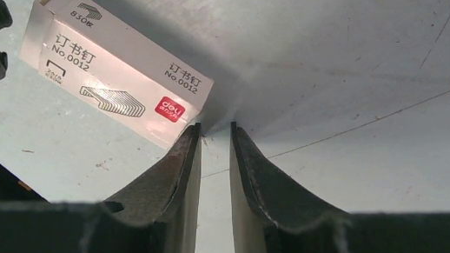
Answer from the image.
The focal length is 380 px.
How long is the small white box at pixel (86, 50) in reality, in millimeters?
around 61 mm
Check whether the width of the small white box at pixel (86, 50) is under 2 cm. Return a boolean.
false
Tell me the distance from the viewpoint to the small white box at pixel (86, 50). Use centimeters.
around 11.8 cm
